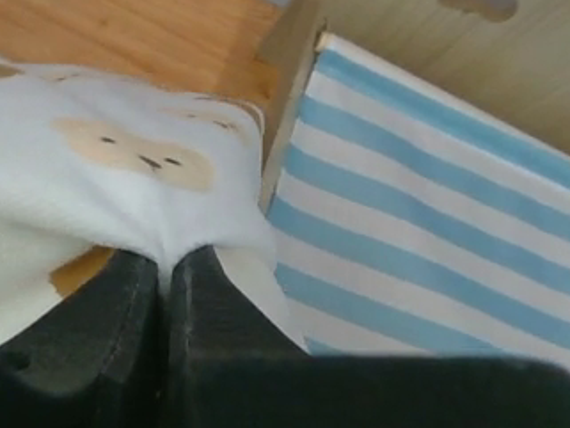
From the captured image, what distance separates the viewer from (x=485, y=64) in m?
0.522

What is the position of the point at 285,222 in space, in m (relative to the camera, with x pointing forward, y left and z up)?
(0.478, 0.001, -0.005)

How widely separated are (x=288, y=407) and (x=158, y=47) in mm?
564

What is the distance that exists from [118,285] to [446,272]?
42.5cm

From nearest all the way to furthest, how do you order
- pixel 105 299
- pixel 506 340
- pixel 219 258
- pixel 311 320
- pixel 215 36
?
1. pixel 105 299
2. pixel 219 258
3. pixel 311 320
4. pixel 506 340
5. pixel 215 36

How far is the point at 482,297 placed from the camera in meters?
0.510

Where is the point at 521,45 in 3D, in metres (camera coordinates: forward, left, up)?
(0.495, -0.164, 0.119)

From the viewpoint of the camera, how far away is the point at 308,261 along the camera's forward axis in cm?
47.9

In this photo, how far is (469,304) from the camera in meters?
0.506

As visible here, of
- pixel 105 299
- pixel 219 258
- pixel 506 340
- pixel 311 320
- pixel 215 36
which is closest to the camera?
pixel 105 299

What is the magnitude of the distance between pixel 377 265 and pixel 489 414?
46.0 cm

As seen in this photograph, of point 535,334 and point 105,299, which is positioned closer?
point 105,299

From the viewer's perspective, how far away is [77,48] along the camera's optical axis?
0.537 metres

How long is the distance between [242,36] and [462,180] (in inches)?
8.93

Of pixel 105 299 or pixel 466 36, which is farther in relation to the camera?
pixel 466 36

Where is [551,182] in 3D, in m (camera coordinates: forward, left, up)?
(0.551, -0.201, 0.026)

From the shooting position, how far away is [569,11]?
459 millimetres

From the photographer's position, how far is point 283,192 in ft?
1.569

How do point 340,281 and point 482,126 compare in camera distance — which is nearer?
point 340,281

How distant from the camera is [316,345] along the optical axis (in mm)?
473

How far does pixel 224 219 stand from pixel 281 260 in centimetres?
34.0

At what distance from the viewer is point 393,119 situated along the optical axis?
507 millimetres

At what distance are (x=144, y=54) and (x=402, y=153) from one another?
0.225 meters
